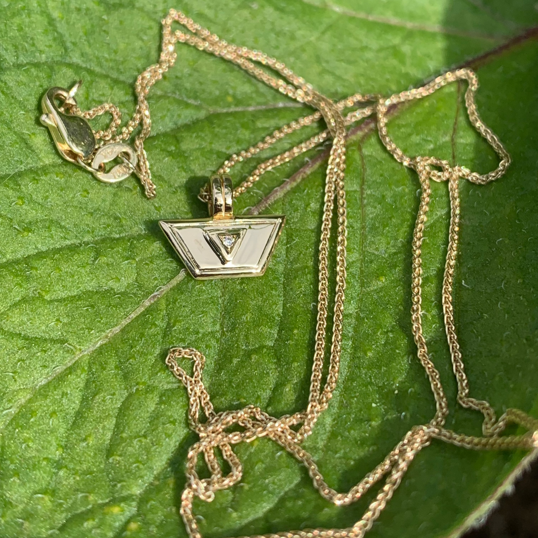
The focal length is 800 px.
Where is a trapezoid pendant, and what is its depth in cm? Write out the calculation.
Position in the image: (224, 238)
Edges: (166, 236), (277, 240)
Size in the image = sqrt((277 - 166)**2 + (240 - 236)**2) = 111 px
Physical size ~ 1.4 cm
Depth = focal length * physical size / size in the image = 800 * 1.4 / 111 = 10.1 cm
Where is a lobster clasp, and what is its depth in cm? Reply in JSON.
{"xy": [67, 124], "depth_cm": 9.6}
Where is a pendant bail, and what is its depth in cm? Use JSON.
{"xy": [221, 197], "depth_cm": 9.7}
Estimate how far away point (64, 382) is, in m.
0.090
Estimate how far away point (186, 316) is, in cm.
9.5
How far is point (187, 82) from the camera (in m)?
0.106
